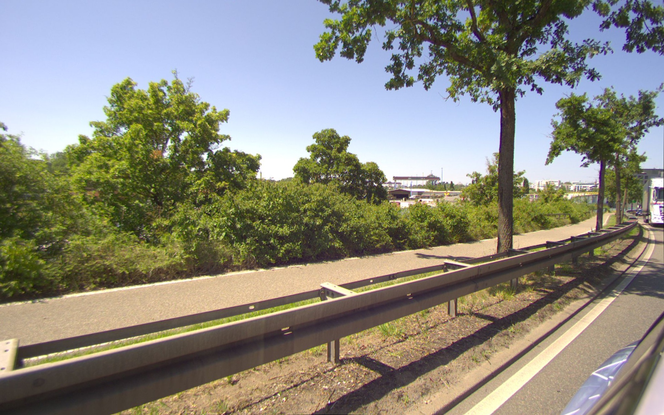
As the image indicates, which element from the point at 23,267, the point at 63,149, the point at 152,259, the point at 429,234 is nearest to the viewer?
the point at 23,267

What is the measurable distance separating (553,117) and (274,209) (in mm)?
14582

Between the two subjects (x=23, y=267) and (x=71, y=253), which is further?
(x=71, y=253)

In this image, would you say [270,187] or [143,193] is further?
[143,193]

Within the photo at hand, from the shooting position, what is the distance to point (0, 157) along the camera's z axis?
5029 mm

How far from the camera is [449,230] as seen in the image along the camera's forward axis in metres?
11.2

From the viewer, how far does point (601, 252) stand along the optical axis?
9852 millimetres

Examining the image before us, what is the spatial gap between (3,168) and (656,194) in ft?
134

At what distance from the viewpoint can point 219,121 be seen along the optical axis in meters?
9.15

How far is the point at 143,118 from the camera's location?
299 inches

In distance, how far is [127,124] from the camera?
27.5 ft

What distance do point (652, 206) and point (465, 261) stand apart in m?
36.6

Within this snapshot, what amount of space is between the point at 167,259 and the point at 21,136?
2757 millimetres

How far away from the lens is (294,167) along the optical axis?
605 inches

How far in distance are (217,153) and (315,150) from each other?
8.67 metres

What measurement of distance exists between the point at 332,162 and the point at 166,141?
9.18 meters

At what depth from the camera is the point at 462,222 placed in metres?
11.7

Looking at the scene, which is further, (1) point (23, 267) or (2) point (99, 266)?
(2) point (99, 266)

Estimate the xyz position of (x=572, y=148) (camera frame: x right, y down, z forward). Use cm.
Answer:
(1054, -228, 1479)

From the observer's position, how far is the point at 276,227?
687cm

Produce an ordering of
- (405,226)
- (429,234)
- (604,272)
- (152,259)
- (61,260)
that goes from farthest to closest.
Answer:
(429,234)
(405,226)
(604,272)
(152,259)
(61,260)

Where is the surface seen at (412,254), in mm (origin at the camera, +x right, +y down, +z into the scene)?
(2135, 1225, 8637)

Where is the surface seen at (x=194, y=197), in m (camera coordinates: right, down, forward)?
(-2.88, -0.12, 7.45)
